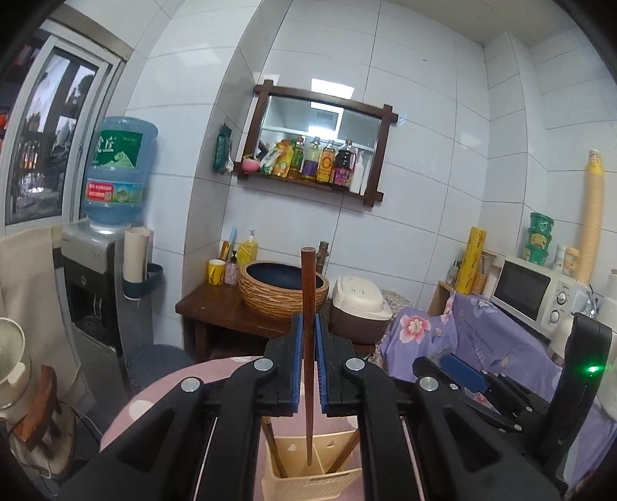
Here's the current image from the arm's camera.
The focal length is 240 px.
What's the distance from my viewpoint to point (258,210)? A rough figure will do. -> The camera is 119 centimetres from point (258,210).
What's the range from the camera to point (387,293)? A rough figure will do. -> I'd say 117 centimetres.
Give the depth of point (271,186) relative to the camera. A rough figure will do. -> 116 centimetres, roughly.
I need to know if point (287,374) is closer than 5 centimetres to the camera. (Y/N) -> N.
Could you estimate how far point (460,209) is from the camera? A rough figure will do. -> 118 centimetres, roughly.
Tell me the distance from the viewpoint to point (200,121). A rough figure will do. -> Approximately 71 centimetres.
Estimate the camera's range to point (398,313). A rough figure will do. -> Point (398,313) sits about 95 centimetres away.
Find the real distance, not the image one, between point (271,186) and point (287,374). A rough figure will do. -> Just about 118 centimetres.
